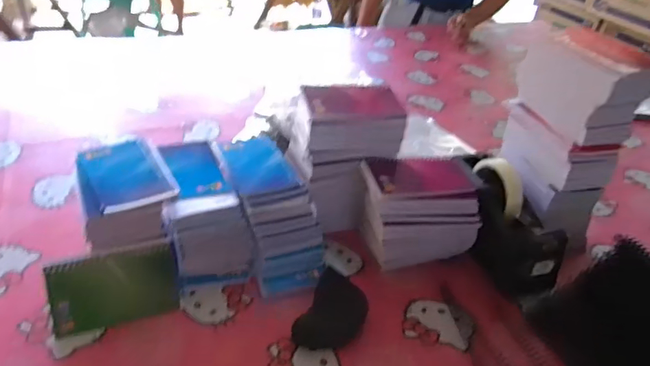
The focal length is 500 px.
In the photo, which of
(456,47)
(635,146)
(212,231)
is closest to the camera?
(212,231)

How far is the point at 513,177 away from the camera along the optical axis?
0.642 m

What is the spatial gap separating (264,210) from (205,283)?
11.4 centimetres

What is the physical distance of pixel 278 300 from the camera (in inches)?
23.23

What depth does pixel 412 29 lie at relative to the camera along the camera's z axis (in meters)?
1.544

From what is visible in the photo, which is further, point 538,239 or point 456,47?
point 456,47

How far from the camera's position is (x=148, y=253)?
563 mm

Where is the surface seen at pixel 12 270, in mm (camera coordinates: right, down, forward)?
(-376, 105, 596)

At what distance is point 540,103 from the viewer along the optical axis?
0.668 meters

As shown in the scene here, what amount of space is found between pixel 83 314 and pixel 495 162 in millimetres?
539

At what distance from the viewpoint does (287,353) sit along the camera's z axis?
1.765ft

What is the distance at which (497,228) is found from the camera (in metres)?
0.652

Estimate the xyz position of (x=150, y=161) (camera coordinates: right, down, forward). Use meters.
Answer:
(-0.217, -0.027, 0.619)

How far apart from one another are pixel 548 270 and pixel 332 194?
295mm

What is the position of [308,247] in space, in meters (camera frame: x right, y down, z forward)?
(-0.021, 0.083, 0.637)

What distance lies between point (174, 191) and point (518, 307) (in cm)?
44.5

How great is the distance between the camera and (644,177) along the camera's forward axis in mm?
903

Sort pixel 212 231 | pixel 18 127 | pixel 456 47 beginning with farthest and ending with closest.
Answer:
1. pixel 456 47
2. pixel 18 127
3. pixel 212 231

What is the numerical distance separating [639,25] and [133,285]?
2.514 m

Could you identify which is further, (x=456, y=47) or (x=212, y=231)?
(x=456, y=47)

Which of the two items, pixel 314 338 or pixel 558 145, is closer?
pixel 314 338

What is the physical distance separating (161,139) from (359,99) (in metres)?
0.393

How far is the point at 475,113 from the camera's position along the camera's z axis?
1102 millimetres
